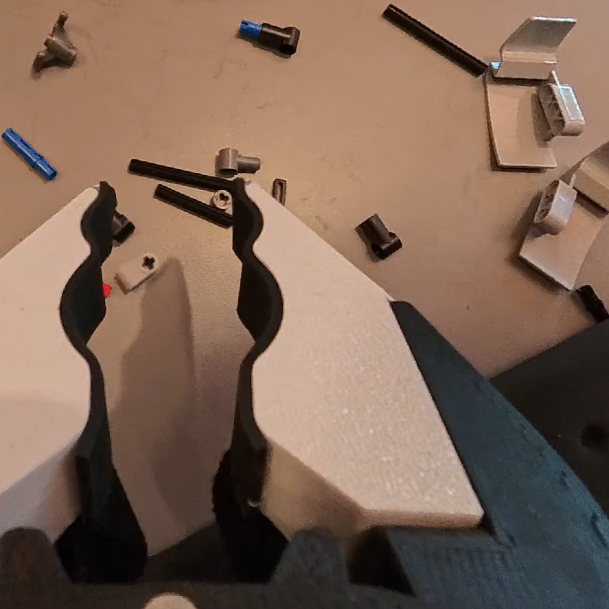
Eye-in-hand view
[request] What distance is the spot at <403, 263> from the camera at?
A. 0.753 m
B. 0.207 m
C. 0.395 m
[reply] B.
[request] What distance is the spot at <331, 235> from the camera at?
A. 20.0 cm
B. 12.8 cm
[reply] A.
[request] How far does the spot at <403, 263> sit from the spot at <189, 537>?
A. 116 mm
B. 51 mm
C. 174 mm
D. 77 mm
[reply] A.
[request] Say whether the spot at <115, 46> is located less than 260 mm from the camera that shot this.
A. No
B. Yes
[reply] B.
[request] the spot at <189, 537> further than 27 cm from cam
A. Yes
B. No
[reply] B.
